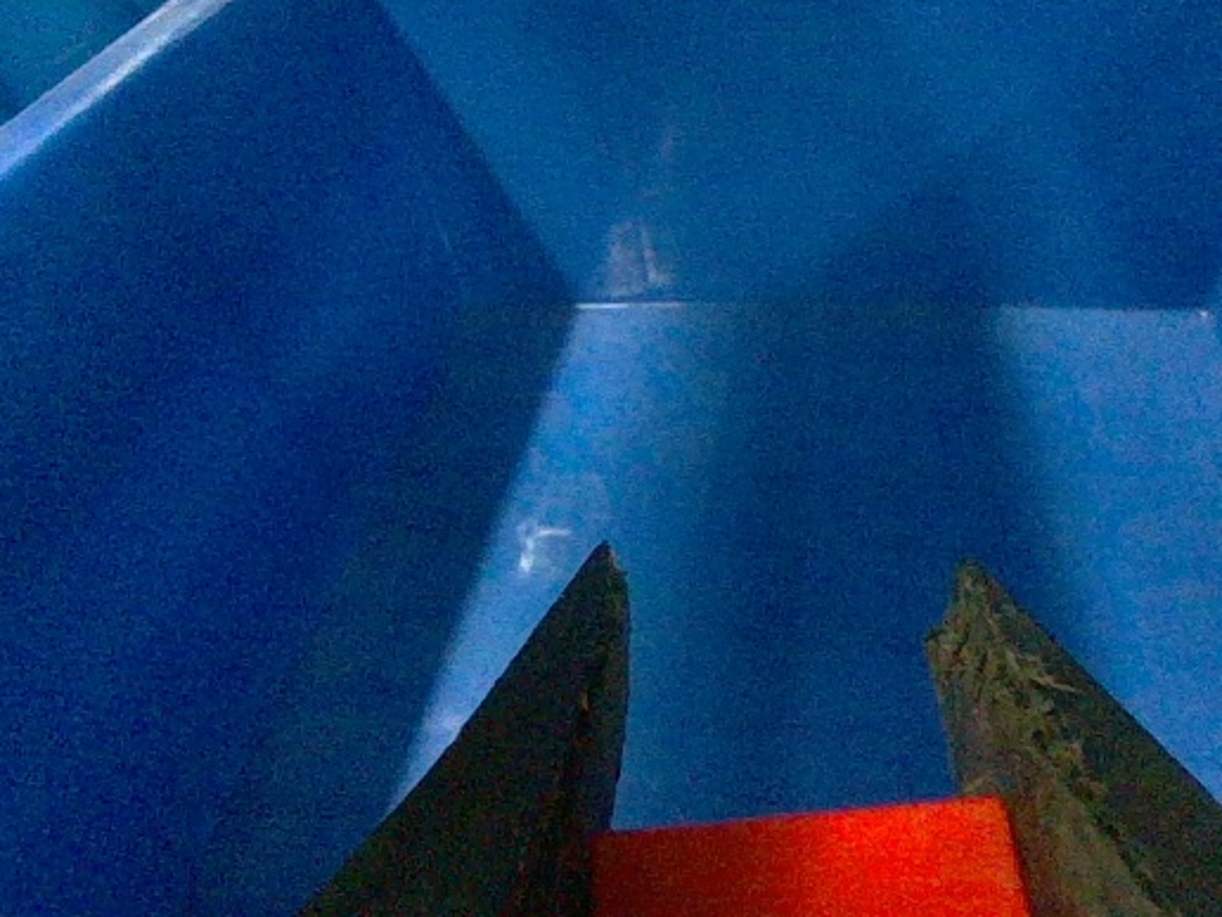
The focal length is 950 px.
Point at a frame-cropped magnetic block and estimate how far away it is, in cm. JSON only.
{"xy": [813, 858], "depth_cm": 7.1}
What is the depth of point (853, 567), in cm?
31.2
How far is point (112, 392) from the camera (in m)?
0.23
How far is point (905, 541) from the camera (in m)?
0.32
